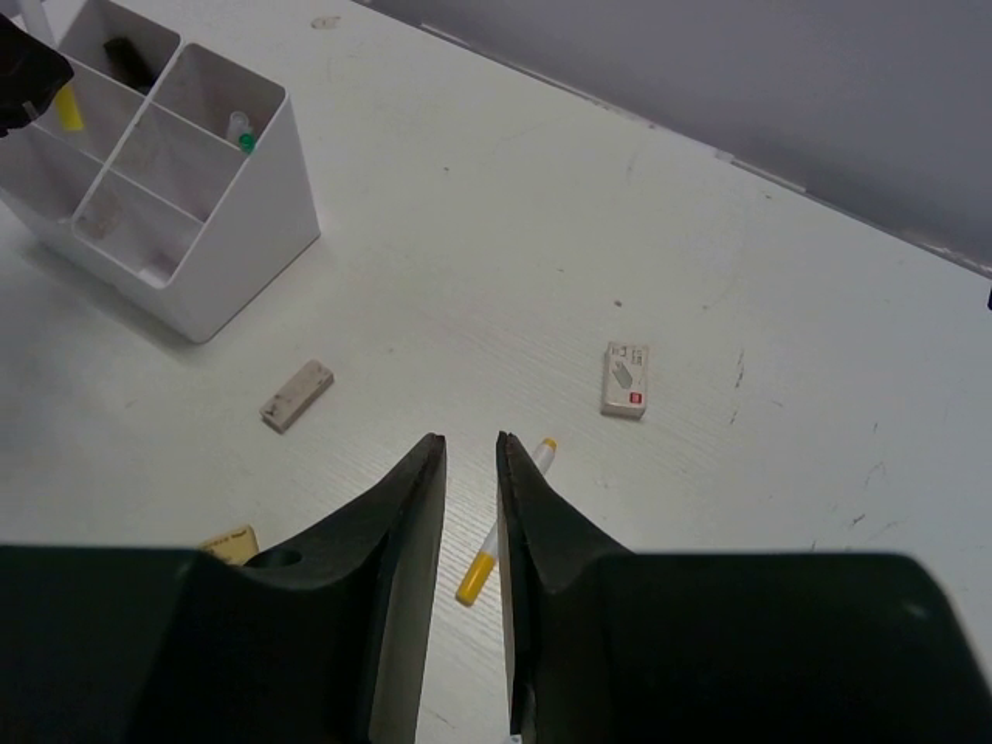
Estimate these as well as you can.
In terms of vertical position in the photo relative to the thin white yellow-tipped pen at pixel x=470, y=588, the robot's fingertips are further up.
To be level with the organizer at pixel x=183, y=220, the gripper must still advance 10in.
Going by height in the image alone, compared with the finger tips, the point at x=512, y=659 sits lower.
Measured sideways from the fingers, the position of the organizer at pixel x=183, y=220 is 8in left.
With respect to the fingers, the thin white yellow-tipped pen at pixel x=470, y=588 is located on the left.
